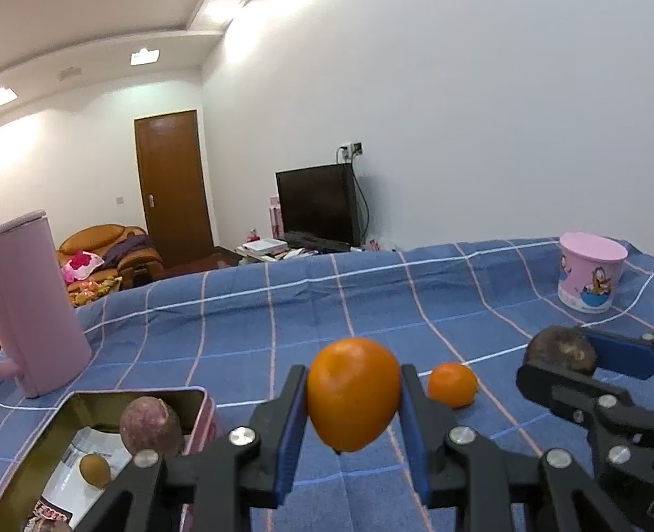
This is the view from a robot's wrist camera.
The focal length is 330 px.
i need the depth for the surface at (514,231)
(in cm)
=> 106.9 cm
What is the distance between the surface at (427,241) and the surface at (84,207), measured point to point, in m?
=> 3.986 m
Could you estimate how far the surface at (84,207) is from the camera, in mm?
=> 3207 mm
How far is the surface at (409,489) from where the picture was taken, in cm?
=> 15.8 cm
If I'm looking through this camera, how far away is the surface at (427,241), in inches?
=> 57.5 in
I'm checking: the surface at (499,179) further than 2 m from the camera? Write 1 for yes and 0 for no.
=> 0
